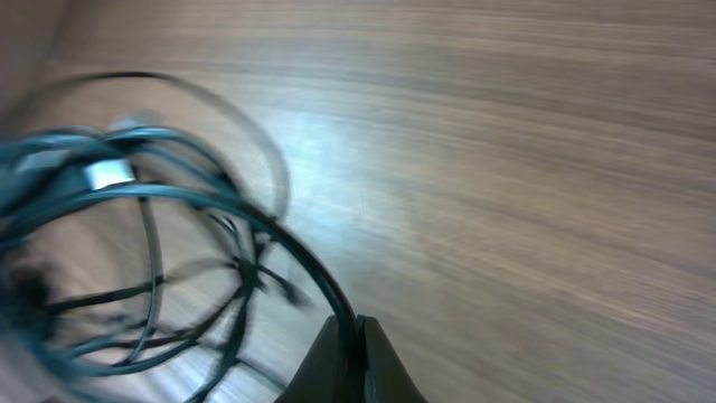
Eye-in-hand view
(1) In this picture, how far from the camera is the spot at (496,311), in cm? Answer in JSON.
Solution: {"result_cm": 30.0}
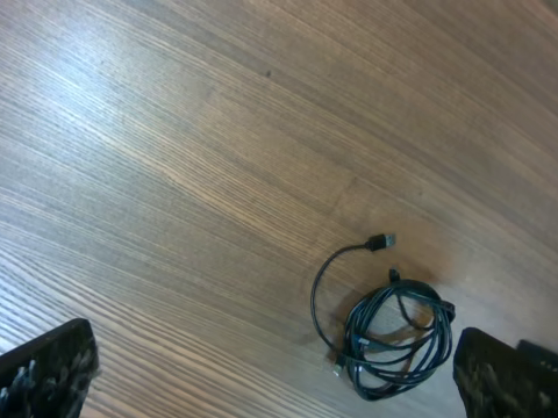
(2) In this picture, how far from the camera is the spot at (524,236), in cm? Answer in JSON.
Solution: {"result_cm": 43.7}
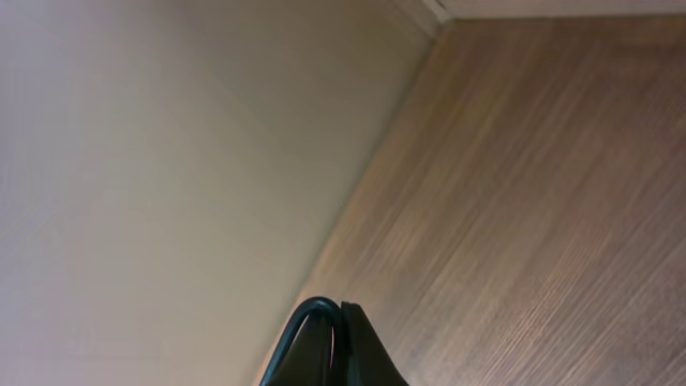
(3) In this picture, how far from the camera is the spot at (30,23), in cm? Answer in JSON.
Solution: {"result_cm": 37.5}
